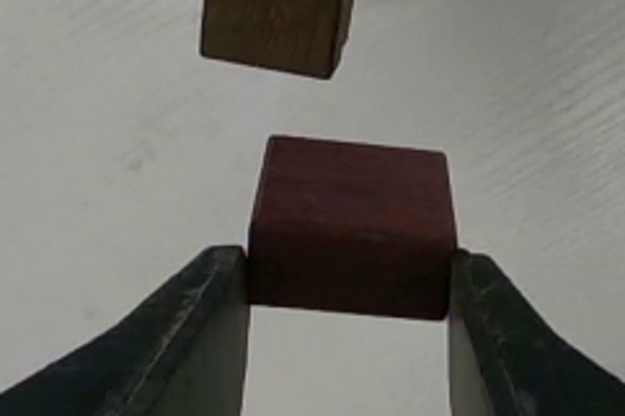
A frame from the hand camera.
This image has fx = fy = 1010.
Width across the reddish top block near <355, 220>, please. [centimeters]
It's about 2.9 centimeters across.
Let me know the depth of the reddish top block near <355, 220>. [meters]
About 0.146 meters from the camera.
